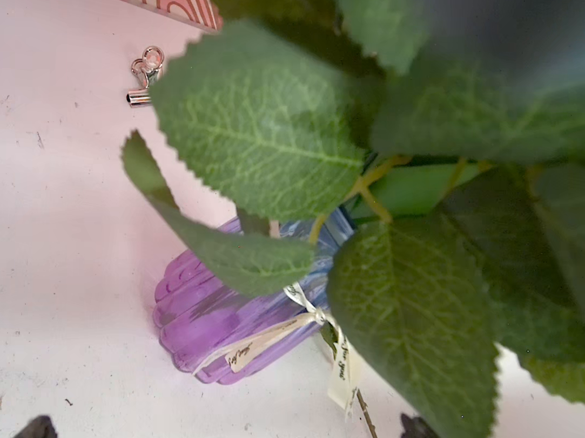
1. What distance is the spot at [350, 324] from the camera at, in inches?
~3.4 in.
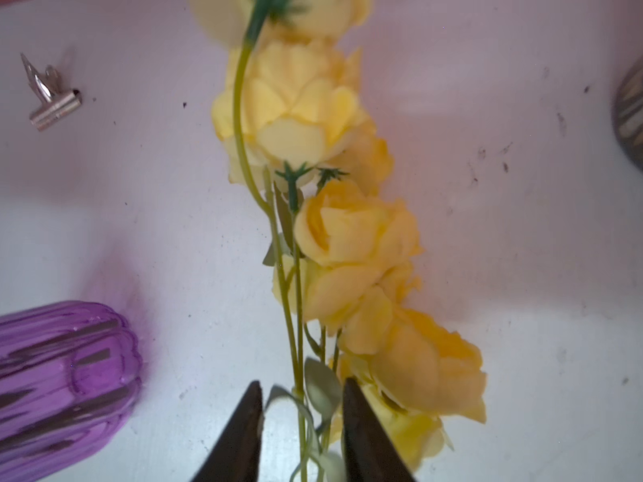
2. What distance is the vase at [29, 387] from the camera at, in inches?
~5.7 in.
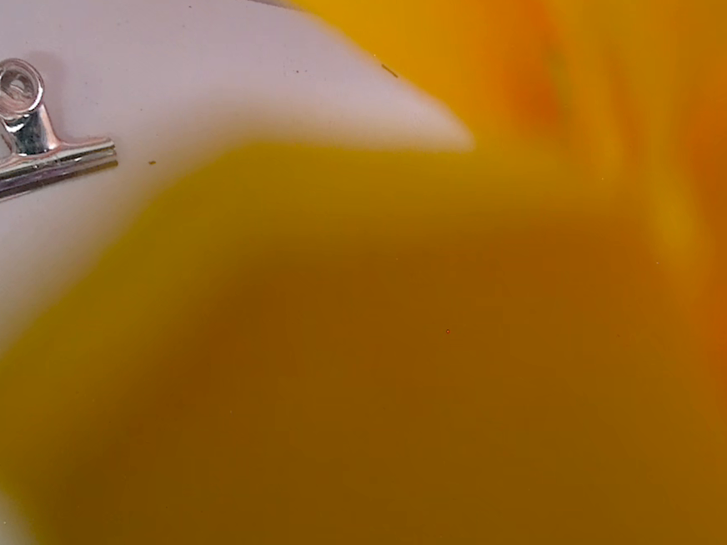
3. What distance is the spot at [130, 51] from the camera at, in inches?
~13.9 in.
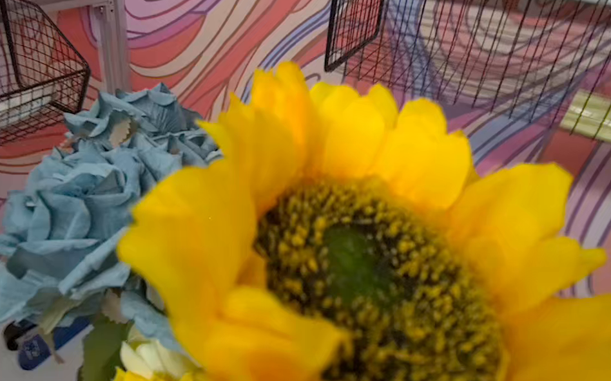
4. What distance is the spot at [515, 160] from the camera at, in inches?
~21.4 in.
